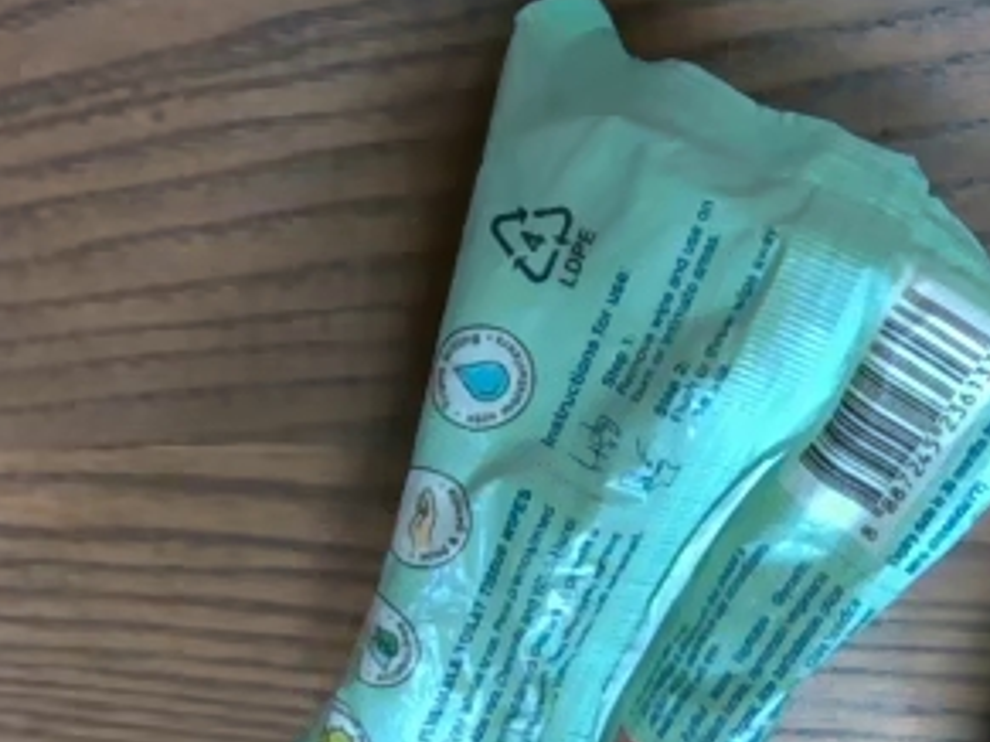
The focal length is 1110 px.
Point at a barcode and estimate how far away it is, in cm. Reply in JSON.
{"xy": [872, 450], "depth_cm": 12.7}
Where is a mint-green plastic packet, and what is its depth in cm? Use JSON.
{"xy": [750, 376], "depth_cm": 12.6}
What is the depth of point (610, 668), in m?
0.14
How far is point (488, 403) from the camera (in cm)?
13.3
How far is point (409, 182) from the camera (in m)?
0.15
